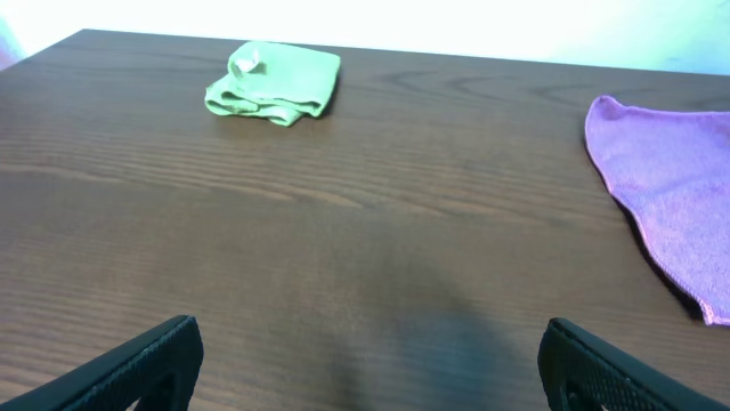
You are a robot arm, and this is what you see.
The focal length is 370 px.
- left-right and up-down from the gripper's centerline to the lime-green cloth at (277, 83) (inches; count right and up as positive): [-4, +0]
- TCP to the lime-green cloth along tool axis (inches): 15
